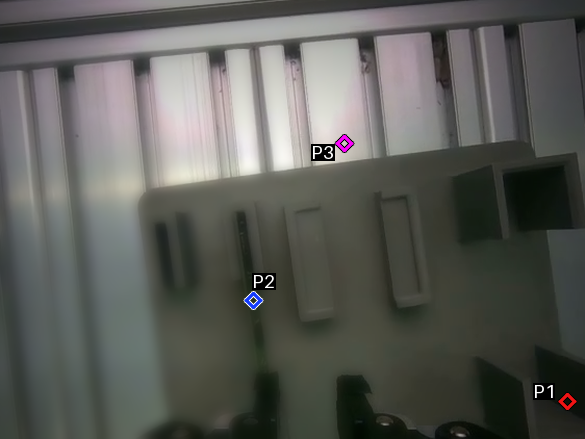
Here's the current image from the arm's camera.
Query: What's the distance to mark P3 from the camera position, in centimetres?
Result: 22.0 centimeters
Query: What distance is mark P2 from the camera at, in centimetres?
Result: 20.3 centimeters
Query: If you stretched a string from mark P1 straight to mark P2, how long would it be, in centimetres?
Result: 15.7 centimeters
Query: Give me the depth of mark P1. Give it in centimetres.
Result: 19.4 centimeters
